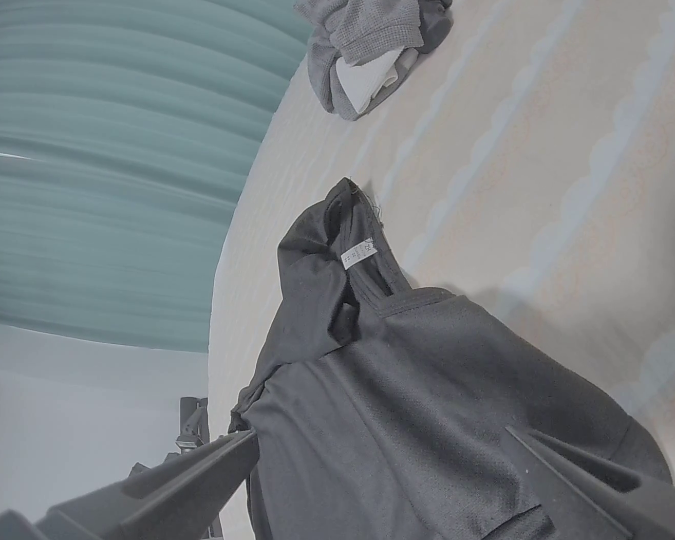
Operator: In this picture, how far from the camera is the spot at (607, 244), in mm?
Robot: About 82 mm.
Operator: Measured from the camera, is the spot at (264, 67) farther than the spot at (588, 312)?
Robot: Yes.
Operator: Camera-to-spot at (436, 248) range, in mm?
Robot: About 171 mm.
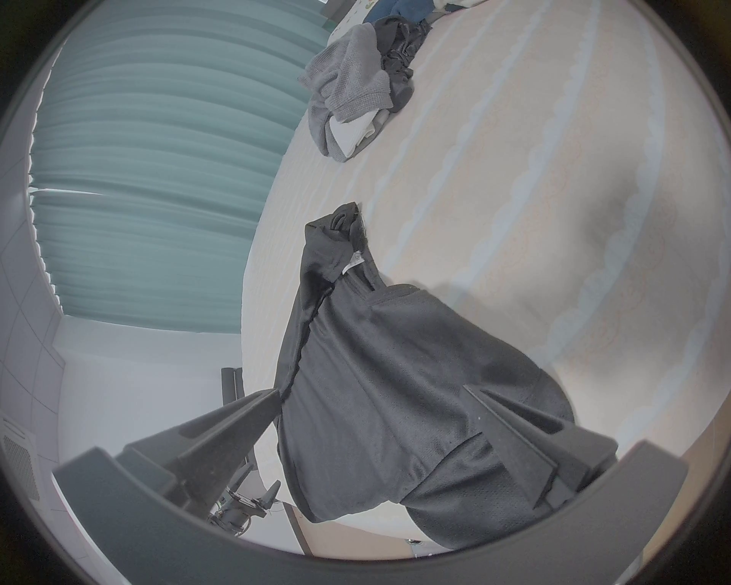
Operator: In this picture, how far from the camera is the spot at (380, 452), in mm?
Robot: About 164 mm.
Operator: Measured from the camera, is the spot at (422, 218) farther than the spot at (372, 236)?
Robot: No.
Operator: Camera-to-spot at (242, 131) range, in mm?
Robot: About 927 mm.
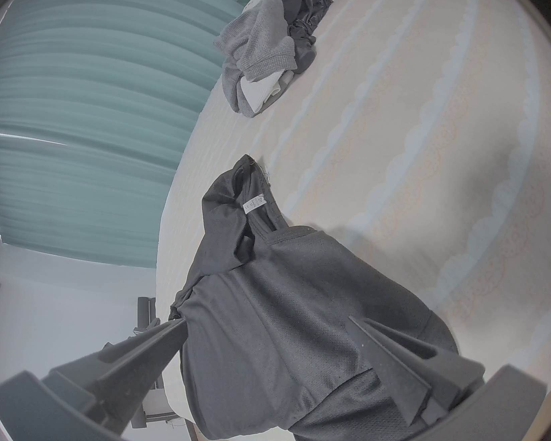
Operator: In this picture, how far from the camera is the spot at (212, 377), in mm?
Robot: About 228 mm.
Operator: Measured from the camera, is the spot at (398, 291) farther than the spot at (360, 114)?
Robot: No.
Operator: Camera-to-spot at (143, 270) range, in mm?
Robot: About 2078 mm.
